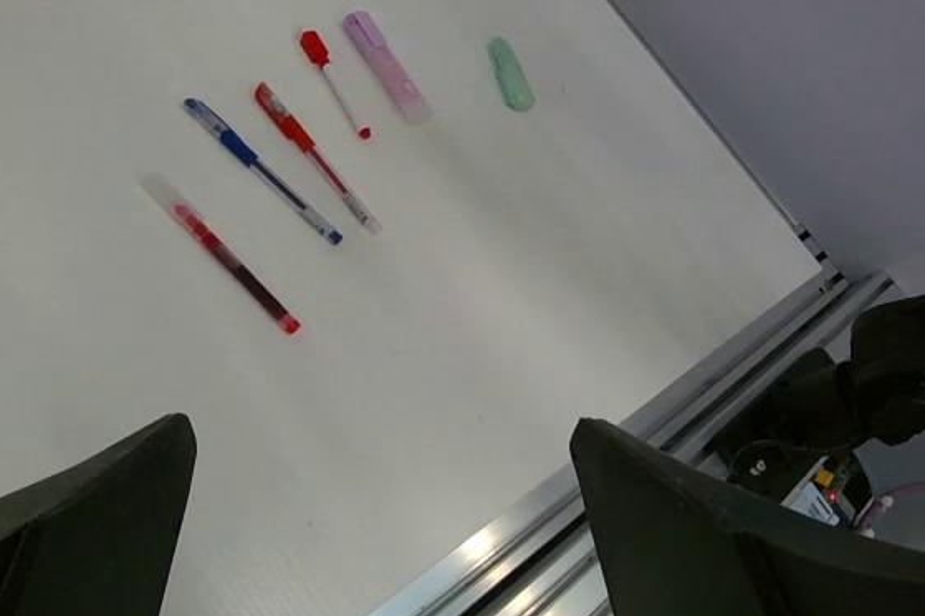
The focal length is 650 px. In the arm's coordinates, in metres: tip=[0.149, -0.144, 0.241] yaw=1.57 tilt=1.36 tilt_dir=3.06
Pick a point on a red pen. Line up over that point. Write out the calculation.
Red pen: at (272, 105)
Spot straight below the gripper: (229, 574)
Gap right in the picture ~ -0.013 m, after correcting for the viewing angle (in raw pixels, the point is right of the landing spot)
Gap up in the picture ~ 0.338 m
Picture right, in the arm's axes = (cos(yaw), sin(yaw)) = (cos(1.57), sin(1.57)) = (0.001, 1.000)
Picture up, in the arm's axes = (-sin(yaw), cos(yaw)) = (-1.000, 0.001)
Move = gap right * picture right + gap up * picture up = -0.013 * (0.001, 1.000) + 0.338 * (-1.000, 0.001) = (-0.338, -0.013) m
New position = tip + move = (0.149, -0.144) + (-0.338, -0.013) = (-0.189, -0.157) m
Length of the move = sqrt((-0.338)**2 + (-0.013)**2) = 0.338 m
Lined up before the move (within 0.02 m)? 0.338 >= 0.02, so no
